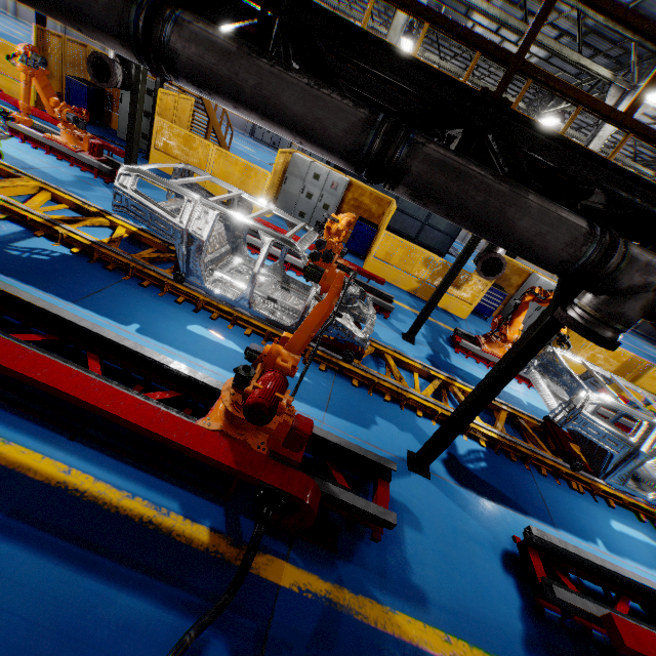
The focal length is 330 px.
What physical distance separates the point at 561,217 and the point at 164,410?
13.0 ft

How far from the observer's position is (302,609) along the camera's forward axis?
295cm

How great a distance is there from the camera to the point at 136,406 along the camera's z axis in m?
3.18

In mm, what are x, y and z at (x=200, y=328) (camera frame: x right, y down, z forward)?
(-2106, 8, 5414)

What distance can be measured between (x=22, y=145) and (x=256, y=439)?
33.0 feet

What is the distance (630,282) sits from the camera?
272 cm

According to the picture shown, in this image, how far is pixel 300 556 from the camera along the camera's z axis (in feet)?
10.8

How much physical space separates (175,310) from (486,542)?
18.9 feet

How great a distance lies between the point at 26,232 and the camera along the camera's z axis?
18.2ft

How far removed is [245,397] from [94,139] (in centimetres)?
915

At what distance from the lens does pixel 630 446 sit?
17.6ft

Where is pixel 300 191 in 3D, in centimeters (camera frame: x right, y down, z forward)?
(-97, -490, 1175)

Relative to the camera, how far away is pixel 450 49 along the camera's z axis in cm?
1780

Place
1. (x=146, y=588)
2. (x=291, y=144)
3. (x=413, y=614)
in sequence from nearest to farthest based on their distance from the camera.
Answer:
(x=146, y=588) < (x=413, y=614) < (x=291, y=144)

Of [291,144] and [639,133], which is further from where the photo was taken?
[291,144]

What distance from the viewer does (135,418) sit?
3.07 metres

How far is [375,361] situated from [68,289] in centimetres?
540

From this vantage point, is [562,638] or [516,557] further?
[516,557]

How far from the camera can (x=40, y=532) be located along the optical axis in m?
2.64

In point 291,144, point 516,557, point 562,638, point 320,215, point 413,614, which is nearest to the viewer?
point 413,614

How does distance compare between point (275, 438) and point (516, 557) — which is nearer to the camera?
point (275, 438)

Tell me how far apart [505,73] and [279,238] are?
3292 mm

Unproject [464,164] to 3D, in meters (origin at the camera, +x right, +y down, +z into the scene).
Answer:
(1.09, -1.30, 2.61)
